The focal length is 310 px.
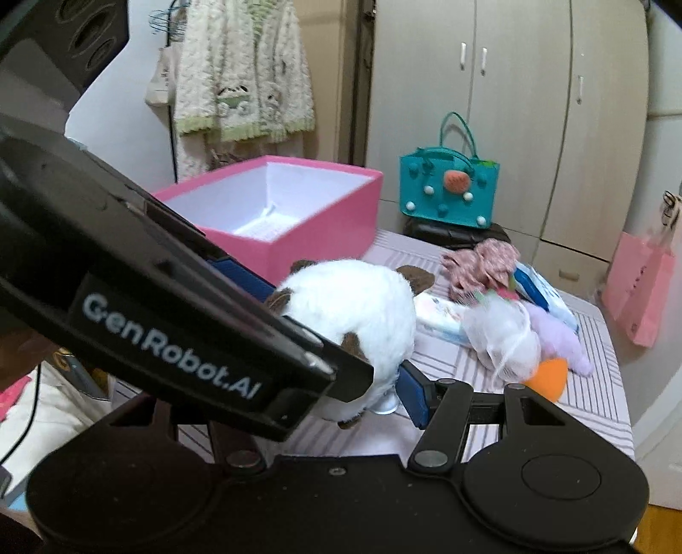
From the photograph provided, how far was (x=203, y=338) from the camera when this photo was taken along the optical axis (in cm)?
4.9

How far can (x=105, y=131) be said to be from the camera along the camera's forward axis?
995 mm

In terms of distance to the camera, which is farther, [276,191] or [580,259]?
[580,259]

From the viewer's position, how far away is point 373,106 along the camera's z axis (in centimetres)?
99.1

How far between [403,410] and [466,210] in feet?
2.70

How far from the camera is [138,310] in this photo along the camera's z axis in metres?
0.04

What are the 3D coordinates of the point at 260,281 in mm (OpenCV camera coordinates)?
(-39, -8, 164)

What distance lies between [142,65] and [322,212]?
4.931ft

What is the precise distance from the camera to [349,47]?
1.02 m

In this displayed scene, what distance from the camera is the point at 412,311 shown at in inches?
6.40

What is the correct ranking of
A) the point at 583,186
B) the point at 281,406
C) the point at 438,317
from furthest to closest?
the point at 583,186
the point at 438,317
the point at 281,406

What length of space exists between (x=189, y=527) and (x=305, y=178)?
0.50 metres

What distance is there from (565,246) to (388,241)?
36.47 inches

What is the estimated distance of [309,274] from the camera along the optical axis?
0.15 metres

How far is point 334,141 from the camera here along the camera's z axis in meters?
1.23

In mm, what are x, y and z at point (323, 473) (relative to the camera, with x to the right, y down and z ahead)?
(-2, 34, 54)

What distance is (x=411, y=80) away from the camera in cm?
89.4

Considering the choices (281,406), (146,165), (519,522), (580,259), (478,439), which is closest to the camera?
(519,522)

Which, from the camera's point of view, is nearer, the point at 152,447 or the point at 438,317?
the point at 152,447

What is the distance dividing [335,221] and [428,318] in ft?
0.44

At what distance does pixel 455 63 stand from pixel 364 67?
1.150 ft

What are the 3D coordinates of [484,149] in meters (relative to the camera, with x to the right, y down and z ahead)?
(0.515, -0.507, 0.929)

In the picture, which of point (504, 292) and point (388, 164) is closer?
point (504, 292)
